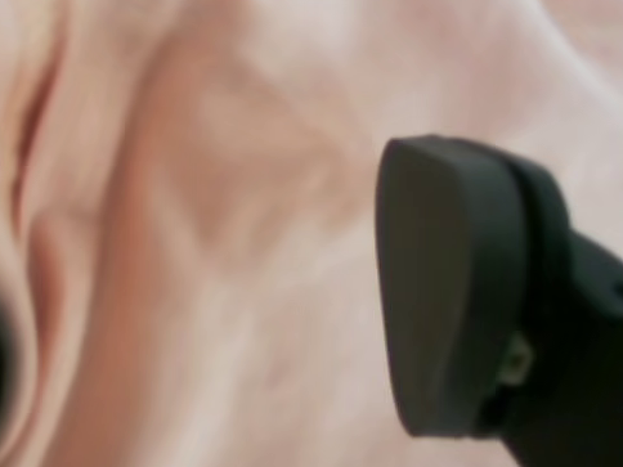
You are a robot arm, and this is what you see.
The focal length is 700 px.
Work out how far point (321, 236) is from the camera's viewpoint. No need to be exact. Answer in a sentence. I'd say 0.13 m.
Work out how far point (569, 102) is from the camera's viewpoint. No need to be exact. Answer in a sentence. I'd say 0.16 m.
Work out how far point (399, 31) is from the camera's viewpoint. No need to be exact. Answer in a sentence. I'd say 0.14 m.
